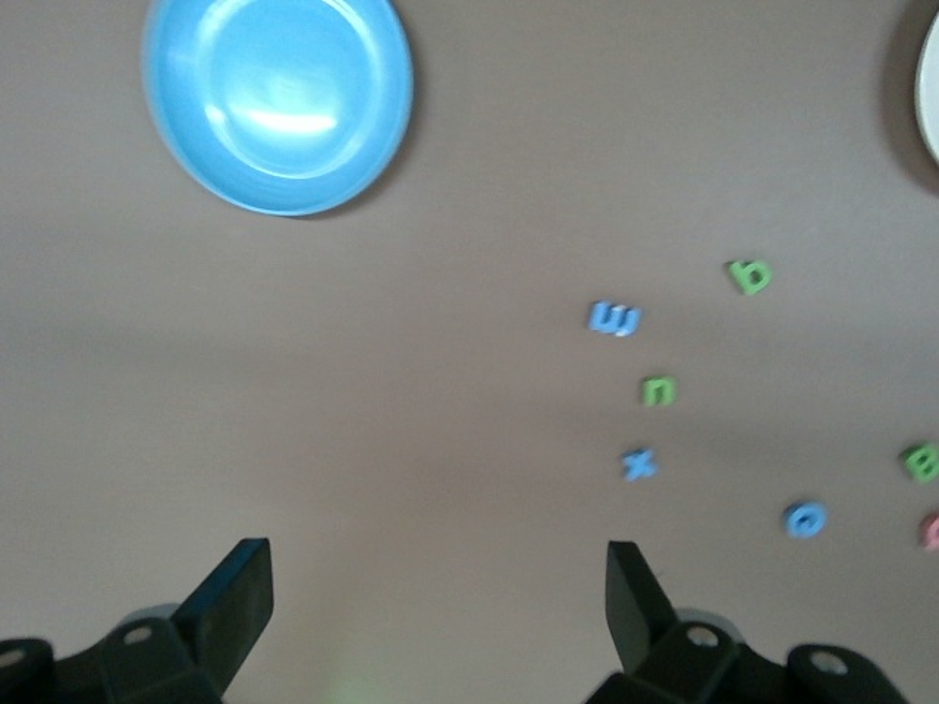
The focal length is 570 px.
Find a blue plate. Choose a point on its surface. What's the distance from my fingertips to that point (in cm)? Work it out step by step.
Where the fingertips would meet: pixel (438, 573), depth ≈ 16.4 cm
Blue plate: pixel (276, 91), depth ≈ 44.2 cm
Ahead = object depth - fingertip depth = 44.2 - 16.4 = 27.8 cm
Right of the fingertips ≈ -14.4 cm
Down from the fingertips ≈ -27.1 cm
Total distance = √(ahead² + right² + down²) = √(27.8² + (-14.4)² + (-27.1)²) = 41.4 cm
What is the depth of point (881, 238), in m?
0.47
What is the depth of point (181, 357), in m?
0.50
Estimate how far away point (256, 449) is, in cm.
51.9
